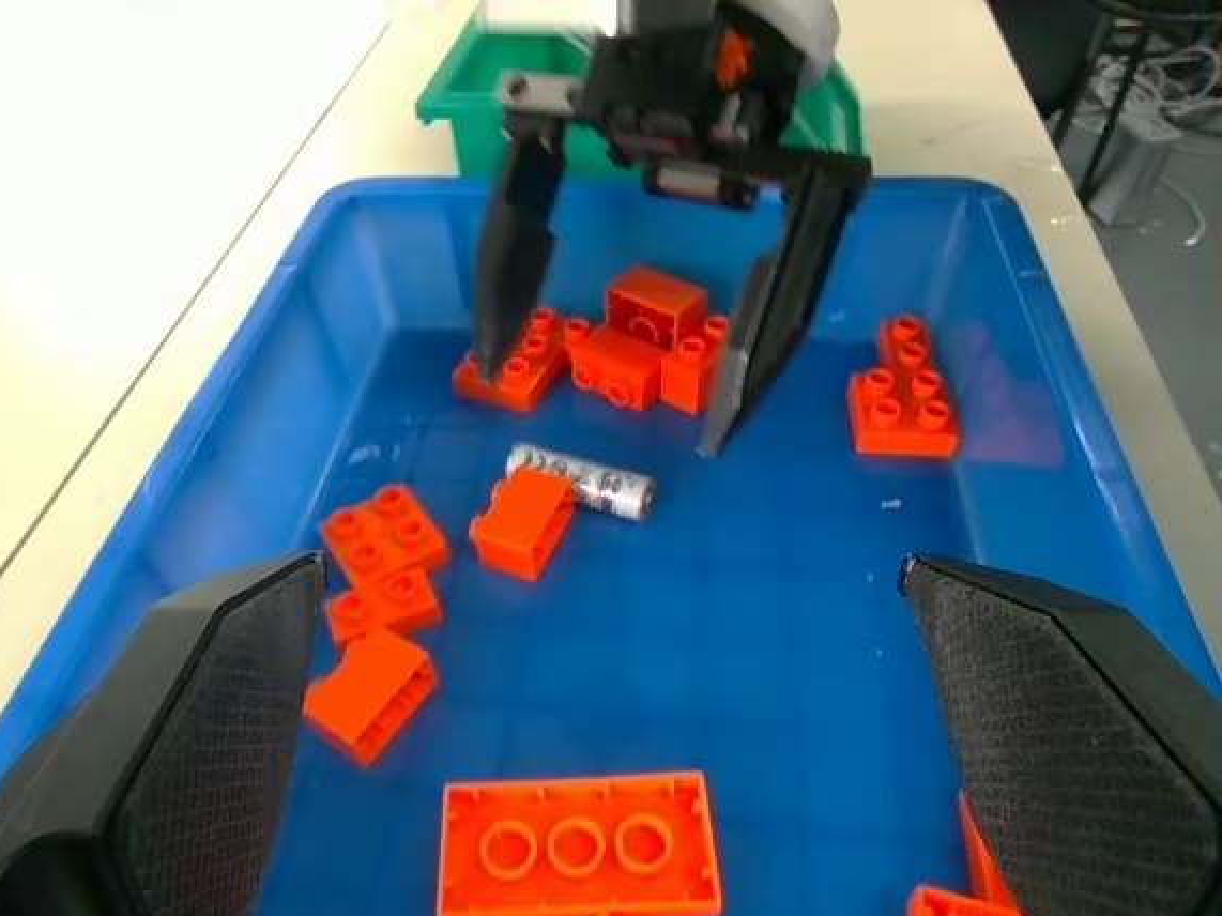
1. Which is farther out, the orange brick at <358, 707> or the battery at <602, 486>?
The battery is the farther one.
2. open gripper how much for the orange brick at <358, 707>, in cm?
Something like 2.2 cm.
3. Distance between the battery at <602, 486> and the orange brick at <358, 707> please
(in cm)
9.7 cm or so.
